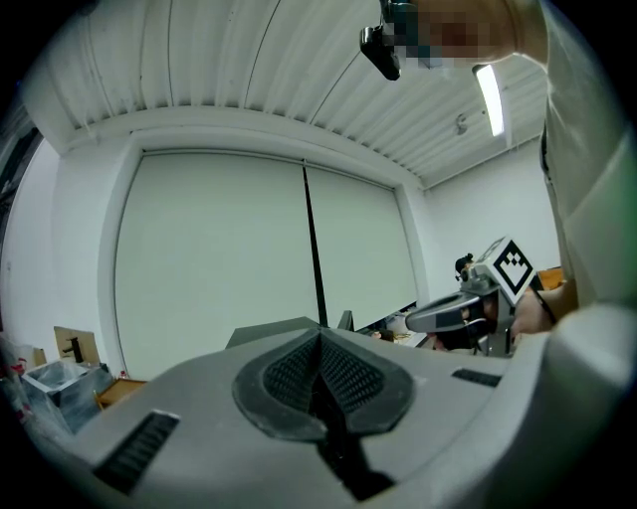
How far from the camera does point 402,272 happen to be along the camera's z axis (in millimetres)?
2145

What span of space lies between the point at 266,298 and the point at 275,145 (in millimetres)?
1558

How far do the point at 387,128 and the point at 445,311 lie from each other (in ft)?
7.97

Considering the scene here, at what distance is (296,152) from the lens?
60.16 inches

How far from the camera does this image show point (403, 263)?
220.7 cm

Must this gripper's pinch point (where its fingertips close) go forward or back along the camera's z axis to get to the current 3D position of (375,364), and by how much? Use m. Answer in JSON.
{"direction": "back", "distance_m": 0.055}

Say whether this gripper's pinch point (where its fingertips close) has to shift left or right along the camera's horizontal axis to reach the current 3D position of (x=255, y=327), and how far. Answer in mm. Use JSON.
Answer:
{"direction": "left", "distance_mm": 326}

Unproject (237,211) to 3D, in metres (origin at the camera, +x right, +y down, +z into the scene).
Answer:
(-0.716, -0.389, 1.210)

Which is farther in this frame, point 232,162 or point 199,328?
point 232,162

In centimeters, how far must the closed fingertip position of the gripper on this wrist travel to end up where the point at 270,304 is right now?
121.9

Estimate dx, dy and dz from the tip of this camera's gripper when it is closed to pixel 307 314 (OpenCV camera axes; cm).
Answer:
(-11.4, 50.5, 123.6)

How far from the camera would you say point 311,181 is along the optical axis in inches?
65.47

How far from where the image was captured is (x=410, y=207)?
232.0cm

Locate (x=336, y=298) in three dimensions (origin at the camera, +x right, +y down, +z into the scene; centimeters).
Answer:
(19.0, 44.9, 149.9)

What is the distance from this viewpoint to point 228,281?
1.07 metres

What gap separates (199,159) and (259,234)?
1011 millimetres

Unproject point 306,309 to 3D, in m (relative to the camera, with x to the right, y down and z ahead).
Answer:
(-0.115, 0.512, 1.353)

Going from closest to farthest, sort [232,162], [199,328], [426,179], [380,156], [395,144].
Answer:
[199,328] → [232,162] → [395,144] → [380,156] → [426,179]

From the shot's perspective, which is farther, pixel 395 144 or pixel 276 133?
pixel 395 144

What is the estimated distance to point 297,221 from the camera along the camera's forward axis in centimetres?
148.4

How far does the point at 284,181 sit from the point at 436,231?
3.17 meters

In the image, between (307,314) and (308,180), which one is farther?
(308,180)

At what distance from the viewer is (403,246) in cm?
231.3

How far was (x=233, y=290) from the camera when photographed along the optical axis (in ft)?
3.53

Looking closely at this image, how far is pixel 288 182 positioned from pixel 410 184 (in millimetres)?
2445

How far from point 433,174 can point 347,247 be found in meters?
2.88

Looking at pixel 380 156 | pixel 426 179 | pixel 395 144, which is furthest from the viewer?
pixel 426 179
